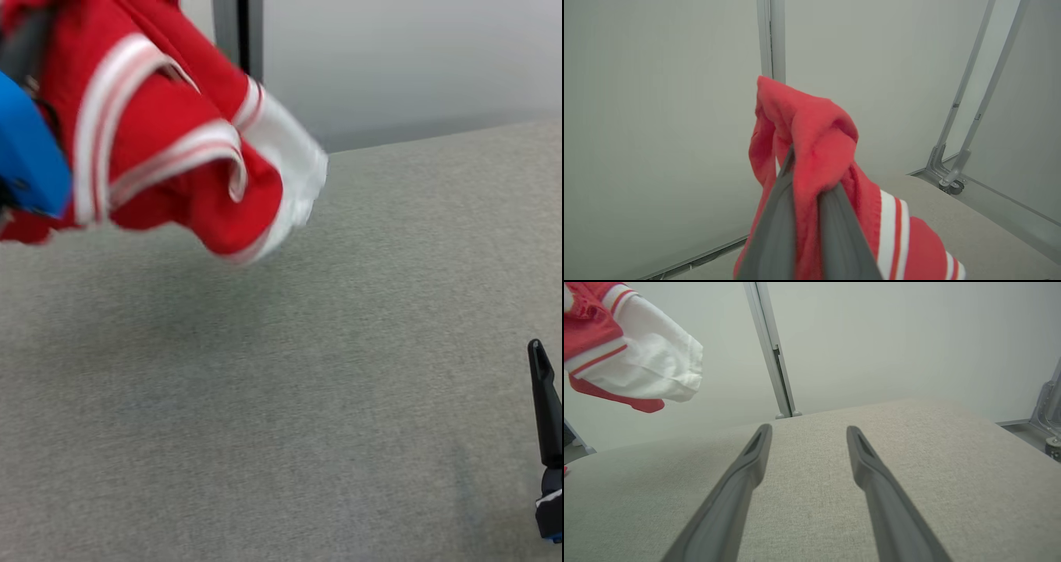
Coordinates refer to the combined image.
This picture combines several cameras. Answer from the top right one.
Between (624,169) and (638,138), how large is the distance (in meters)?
0.094

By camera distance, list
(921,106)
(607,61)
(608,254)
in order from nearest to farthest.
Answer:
1. (607,61)
2. (608,254)
3. (921,106)

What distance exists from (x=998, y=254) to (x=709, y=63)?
825 millimetres

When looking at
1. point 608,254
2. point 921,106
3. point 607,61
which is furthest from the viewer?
point 921,106

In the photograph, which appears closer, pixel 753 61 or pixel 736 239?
pixel 753 61

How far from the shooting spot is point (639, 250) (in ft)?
1.854

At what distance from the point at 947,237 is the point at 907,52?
2.041 ft

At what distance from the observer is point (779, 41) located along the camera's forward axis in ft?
1.662

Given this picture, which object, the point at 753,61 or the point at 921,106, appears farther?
the point at 921,106

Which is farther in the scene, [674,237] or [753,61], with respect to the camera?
[674,237]

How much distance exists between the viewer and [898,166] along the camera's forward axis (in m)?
1.019

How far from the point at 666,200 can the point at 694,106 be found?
0.297 metres

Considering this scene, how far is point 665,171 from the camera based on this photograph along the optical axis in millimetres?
507

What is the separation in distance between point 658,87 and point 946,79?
3.638ft

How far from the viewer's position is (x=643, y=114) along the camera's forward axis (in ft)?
1.417

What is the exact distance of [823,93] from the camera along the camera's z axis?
0.616 m

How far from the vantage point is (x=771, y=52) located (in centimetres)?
51.0

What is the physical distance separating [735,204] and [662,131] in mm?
331

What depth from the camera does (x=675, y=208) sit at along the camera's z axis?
563 mm

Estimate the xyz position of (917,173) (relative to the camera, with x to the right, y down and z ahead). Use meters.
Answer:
(0.648, 0.232, 1.154)

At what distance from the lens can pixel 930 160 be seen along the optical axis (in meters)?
1.148

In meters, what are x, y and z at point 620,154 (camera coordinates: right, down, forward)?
(-0.461, 0.048, 0.443)

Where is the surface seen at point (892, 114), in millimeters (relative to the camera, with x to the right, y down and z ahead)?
(356, -85, 824)
